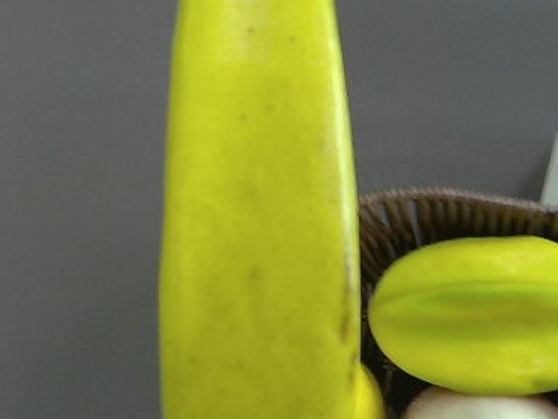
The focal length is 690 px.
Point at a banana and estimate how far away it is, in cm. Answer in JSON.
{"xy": [260, 294], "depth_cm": 10.8}
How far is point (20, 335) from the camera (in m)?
0.449
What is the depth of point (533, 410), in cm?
29.1
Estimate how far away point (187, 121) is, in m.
0.119
